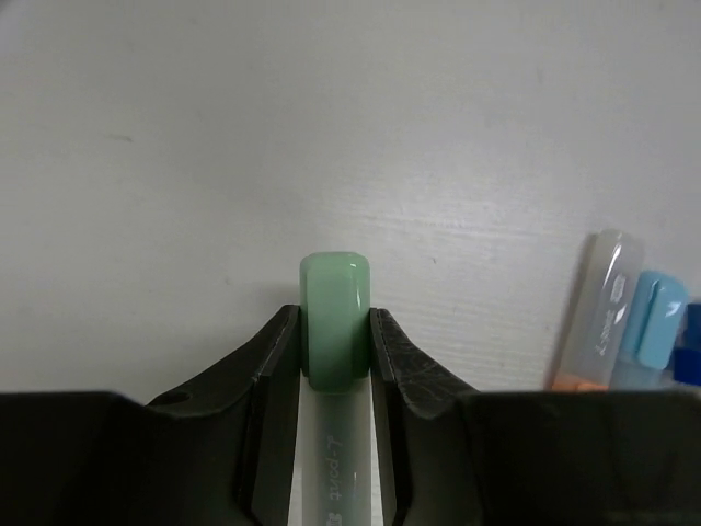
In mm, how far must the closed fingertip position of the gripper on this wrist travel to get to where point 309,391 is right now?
28

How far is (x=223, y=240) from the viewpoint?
0.20 meters

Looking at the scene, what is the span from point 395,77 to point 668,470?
206 mm

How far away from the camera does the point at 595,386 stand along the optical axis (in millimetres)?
191

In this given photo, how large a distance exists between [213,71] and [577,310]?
0.21m

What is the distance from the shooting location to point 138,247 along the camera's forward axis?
19.3cm

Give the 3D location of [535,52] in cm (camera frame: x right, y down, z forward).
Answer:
(9.1, -10.9, 21.3)

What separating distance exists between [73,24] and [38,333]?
0.14 metres

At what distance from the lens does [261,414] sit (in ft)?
0.26

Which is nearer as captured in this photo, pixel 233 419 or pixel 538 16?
pixel 233 419

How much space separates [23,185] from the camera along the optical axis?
0.19 meters

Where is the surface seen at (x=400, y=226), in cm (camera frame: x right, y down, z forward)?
(2.2, -2.0, 20.3)

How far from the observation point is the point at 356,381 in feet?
0.44

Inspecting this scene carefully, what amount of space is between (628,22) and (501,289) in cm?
15.4

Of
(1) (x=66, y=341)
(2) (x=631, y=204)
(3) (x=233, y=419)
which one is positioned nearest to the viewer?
(3) (x=233, y=419)

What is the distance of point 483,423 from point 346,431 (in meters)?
0.11

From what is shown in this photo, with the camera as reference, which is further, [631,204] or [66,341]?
[631,204]

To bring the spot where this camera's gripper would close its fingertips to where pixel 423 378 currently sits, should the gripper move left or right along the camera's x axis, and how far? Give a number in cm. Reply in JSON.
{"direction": "right", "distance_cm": 2.0}

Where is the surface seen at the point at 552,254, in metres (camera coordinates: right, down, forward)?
(0.097, -0.007, 0.208)

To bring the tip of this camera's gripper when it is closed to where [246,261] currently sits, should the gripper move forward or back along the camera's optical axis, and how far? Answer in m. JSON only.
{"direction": "forward", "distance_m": 0.047}

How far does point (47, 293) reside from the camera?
188 millimetres

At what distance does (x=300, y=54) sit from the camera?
20.3 centimetres

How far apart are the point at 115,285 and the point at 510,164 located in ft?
0.64

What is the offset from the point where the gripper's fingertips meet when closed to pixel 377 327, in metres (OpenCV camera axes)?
(0.012, 0.000, -0.029)

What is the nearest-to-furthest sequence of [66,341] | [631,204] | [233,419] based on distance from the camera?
[233,419] → [66,341] → [631,204]

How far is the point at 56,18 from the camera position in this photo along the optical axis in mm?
195

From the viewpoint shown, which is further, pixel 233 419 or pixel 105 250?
pixel 105 250
